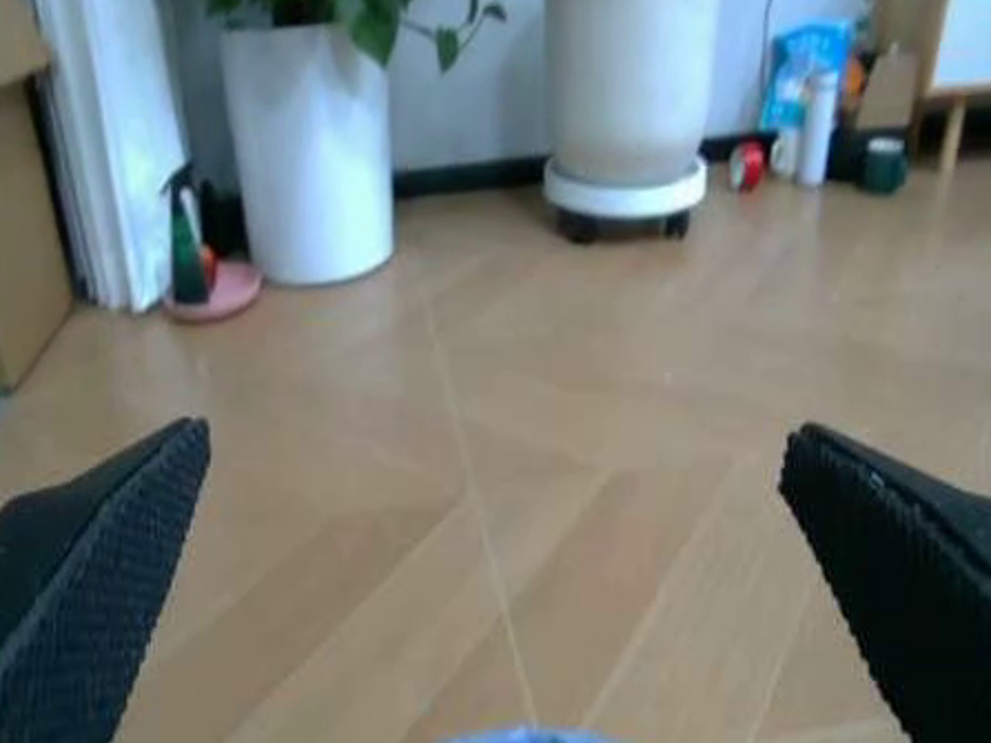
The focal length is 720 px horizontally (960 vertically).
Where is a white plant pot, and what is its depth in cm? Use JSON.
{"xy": [307, 98], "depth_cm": 150.4}
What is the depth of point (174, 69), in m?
1.586
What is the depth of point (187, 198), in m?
1.515
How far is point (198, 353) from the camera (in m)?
1.430
